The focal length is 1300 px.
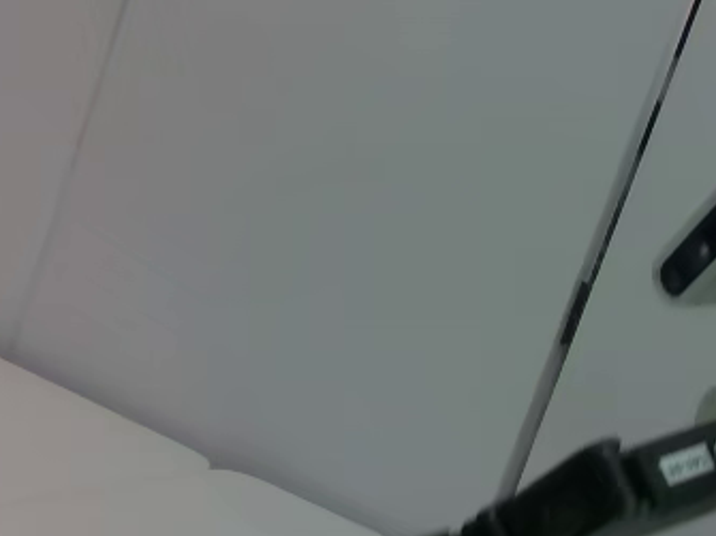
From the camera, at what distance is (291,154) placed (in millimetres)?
889

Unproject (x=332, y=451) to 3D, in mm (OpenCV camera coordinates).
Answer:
(-17, 124, 874)

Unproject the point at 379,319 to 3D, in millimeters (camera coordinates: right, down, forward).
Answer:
(14, 34, 860)

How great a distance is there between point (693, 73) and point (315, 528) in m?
0.363

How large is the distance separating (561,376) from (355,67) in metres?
0.246

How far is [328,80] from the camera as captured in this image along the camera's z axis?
87.7 centimetres

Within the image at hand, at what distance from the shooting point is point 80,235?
961 millimetres

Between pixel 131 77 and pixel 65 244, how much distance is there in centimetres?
13.0

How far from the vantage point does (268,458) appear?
0.893m

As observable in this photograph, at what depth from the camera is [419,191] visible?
33.38 inches

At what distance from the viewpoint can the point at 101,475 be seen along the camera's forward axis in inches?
30.76

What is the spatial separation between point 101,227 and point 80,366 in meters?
0.101

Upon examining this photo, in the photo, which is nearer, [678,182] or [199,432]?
[678,182]

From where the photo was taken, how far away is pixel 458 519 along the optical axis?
32.86 inches

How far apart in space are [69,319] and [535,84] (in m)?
0.383

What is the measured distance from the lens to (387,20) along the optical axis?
85.8 centimetres

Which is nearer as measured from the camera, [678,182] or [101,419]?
[678,182]

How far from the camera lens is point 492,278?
82.6cm

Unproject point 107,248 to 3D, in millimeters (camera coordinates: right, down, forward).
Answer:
(-177, -13, 951)

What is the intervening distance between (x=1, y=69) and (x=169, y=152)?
0.504 feet
